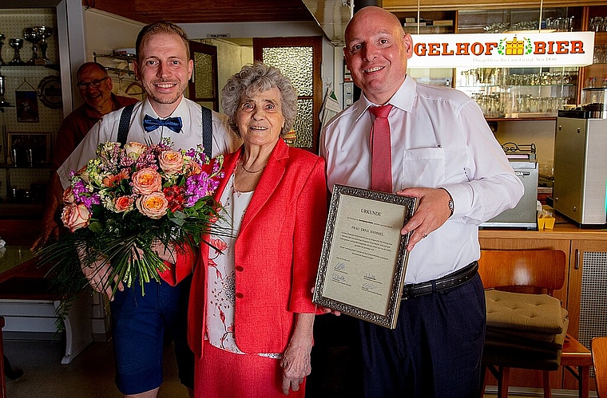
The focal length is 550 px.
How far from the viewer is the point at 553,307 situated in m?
2.82

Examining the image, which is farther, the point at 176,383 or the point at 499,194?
the point at 176,383

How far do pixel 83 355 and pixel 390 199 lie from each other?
3.47 meters

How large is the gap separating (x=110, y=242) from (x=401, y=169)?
1015 millimetres

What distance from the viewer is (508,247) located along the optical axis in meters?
3.33

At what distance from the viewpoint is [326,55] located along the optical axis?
6242 mm

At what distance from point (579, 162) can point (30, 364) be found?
13.5 ft

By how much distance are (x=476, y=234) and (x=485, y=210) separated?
0.22 m

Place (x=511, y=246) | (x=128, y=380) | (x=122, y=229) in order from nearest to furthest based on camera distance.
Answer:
(x=122, y=229)
(x=128, y=380)
(x=511, y=246)

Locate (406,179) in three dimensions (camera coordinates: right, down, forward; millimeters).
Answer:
(362, -71, 1937)

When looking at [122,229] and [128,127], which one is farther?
[128,127]

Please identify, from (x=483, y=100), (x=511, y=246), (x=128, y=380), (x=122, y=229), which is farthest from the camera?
(x=483, y=100)

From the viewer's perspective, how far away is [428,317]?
1.91 metres

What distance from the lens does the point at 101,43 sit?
475 cm

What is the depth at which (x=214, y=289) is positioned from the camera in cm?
202

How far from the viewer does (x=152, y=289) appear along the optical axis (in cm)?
218

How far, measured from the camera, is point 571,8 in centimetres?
595

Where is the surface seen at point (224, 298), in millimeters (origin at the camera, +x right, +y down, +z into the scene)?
(-291, 366, 2010)

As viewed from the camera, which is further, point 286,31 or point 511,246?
point 286,31

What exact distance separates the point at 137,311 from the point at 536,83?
540cm

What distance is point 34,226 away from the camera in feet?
13.5

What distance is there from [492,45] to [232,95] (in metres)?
2.35

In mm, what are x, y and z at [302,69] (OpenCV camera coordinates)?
(-14, -1493, 6328)
